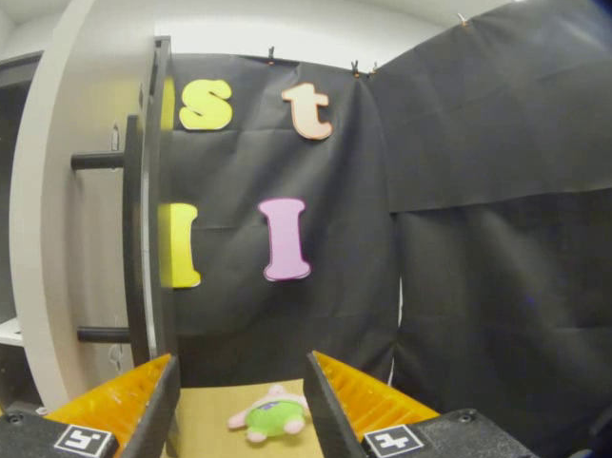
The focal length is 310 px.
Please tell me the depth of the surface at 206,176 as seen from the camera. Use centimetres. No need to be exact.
about 102 cm
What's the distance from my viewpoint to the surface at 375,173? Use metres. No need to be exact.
about 1.13 m
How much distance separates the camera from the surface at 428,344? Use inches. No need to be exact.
about 37 in
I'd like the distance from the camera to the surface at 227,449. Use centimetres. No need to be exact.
about 51 cm
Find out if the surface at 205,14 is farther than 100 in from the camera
no
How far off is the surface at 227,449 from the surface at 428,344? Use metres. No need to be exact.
about 0.74 m
